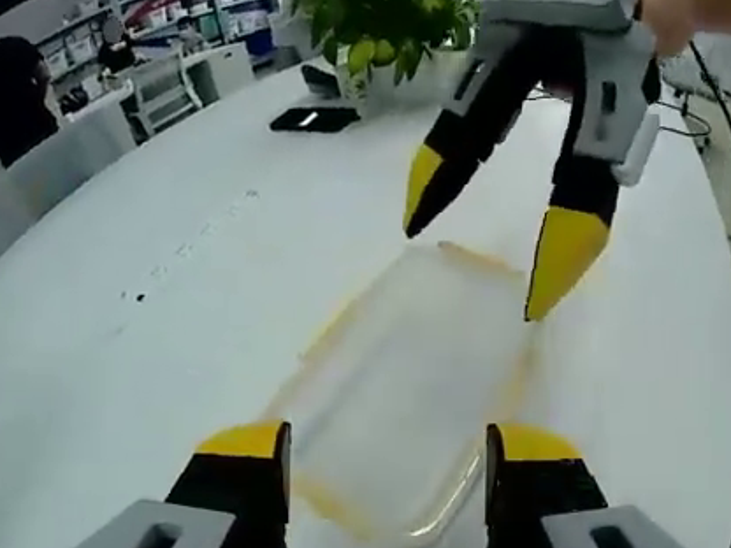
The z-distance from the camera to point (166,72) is two hundred twenty-nine centimetres.
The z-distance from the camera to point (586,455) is nineteen centimetres.
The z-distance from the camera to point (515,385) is twenty-four centimetres.
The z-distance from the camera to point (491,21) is fifteen centimetres.
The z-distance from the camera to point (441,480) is twenty centimetres.
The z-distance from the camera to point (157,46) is three hundred seventy-one centimetres.
